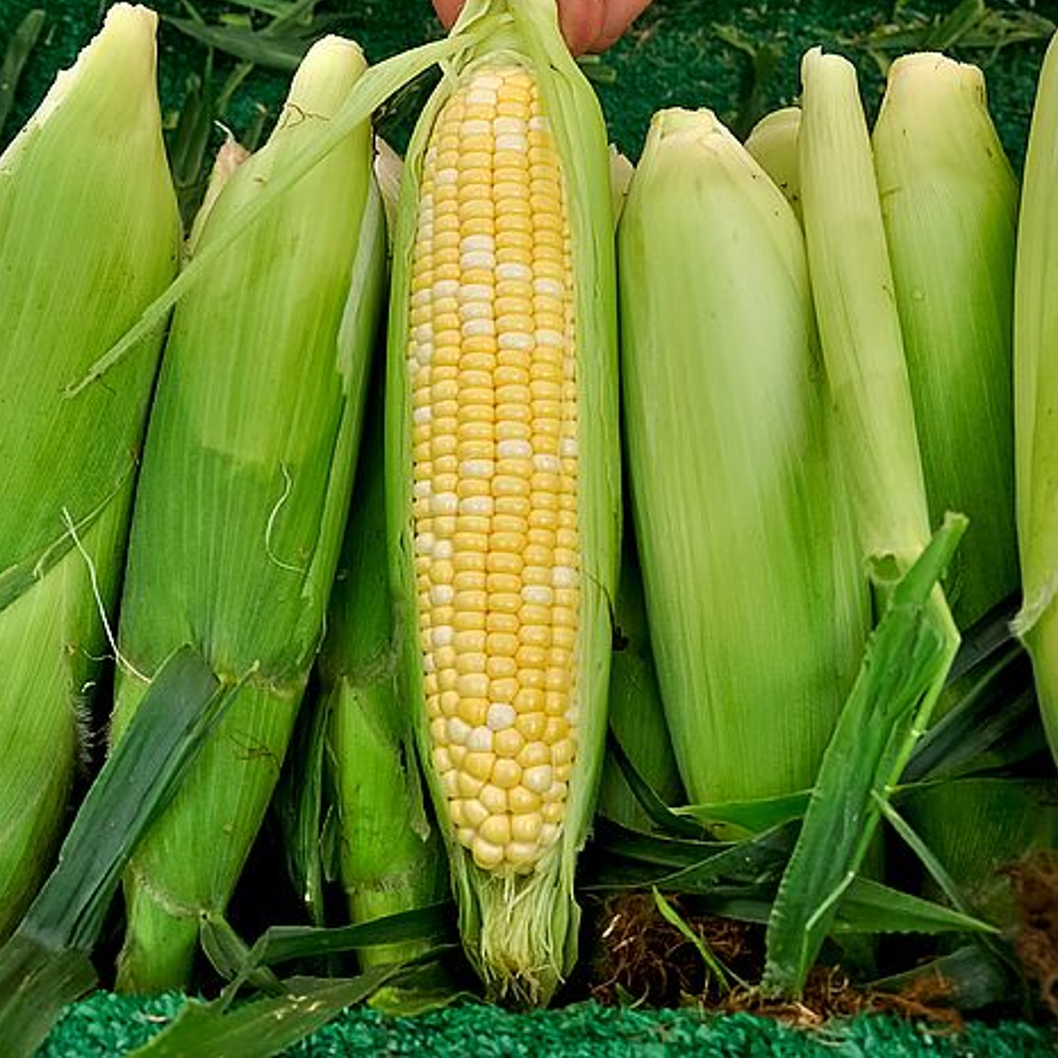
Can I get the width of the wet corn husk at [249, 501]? 5.2 cm
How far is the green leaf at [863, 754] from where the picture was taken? 41.1 cm
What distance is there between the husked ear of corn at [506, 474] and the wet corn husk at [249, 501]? 6.7 cm
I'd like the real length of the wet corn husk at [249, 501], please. 24.2 cm
